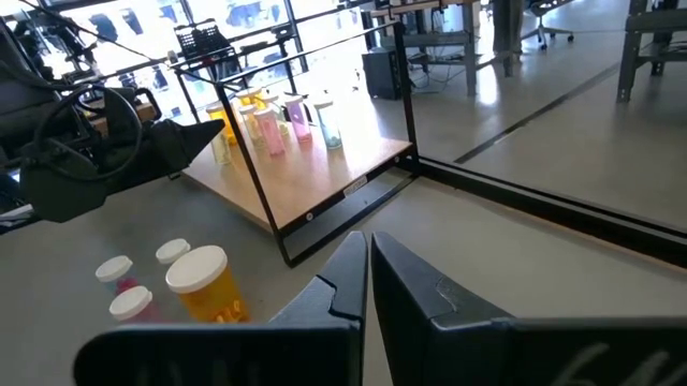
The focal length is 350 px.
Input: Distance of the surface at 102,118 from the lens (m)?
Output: 0.41
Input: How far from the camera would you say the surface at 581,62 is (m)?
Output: 3.01
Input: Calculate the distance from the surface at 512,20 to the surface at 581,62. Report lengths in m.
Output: 0.71
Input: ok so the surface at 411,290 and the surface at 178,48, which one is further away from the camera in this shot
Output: surface at 178,48
